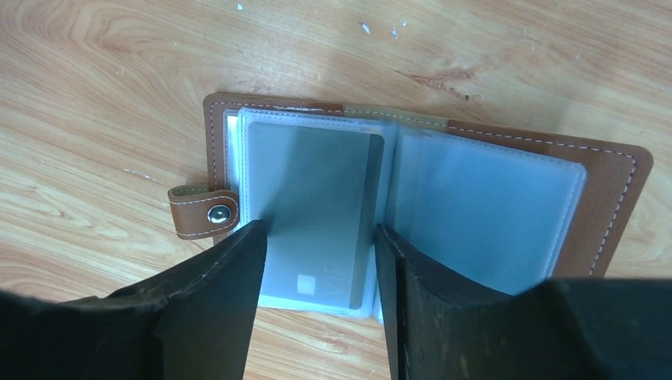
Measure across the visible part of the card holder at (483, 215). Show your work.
Physical size ≈ 18.3 cm
Opposite edges: (194, 190), (616, 242)
Size in pixels = sqrt((616 - 194)^2 + (242 - 190)^2) = 425 px
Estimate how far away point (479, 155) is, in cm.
11.0
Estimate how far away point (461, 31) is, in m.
0.124
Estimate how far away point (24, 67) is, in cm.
14.7
